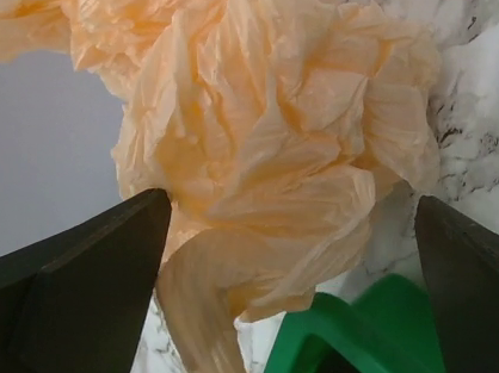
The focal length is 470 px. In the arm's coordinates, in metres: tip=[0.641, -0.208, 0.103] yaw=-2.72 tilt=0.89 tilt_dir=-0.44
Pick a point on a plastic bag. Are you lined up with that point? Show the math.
Plastic bag: at (276, 101)
Where the gripper would land if it went straight down: (287, 208)
Error right in the image ≈ 0.004 m
Error up in the image ≈ 0.036 m
Image right, in the arm's axes = (cos(yaw), sin(yaw)) = (cos(-2.72), sin(-2.72)) = (-0.912, -0.409)
Image up, in the arm's axes = (-sin(yaw), cos(yaw)) = (0.409, -0.912)
Move = error right × image right + error up × image up = 0.004 × (-0.912, -0.409) + 0.036 × (0.409, -0.912) = (0.011, -0.034) m
New position = tip + move = (0.641, -0.208) + (0.011, -0.034) = (0.652, -0.242) m
Length of the move = √(0.011² + (-0.034)²) = 0.036 m
Lined up (within 0.02 m)? 0.036 ≥ 0.02, so no
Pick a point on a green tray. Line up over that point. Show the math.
Green tray: at (384, 334)
Where the gripper would land if it went straight down: (287, 208)
Error right in the image ≈ 0.024 m
Error up in the image ≈ -0.048 m
Image right, in the arm's axes = (cos(yaw), sin(yaw)) = (cos(-2.72), sin(-2.72)) = (-0.912, -0.409)
Image up, in the arm's axes = (-sin(yaw), cos(yaw)) = (0.409, -0.912)
Move = error right × image right + error up × image up = 0.024 × (-0.912, -0.409) + (-0.048) × (0.409, -0.912) = (-0.042, 0.034) m
New position = tip + move = (0.641, -0.208) + (-0.042, 0.034) = (0.599, -0.174) m
Length of the move = √((-0.042)² + 0.034²) = 0.054 m
Lined up already (within 0.02 m)? 0.054 ≥ 0.02, so no
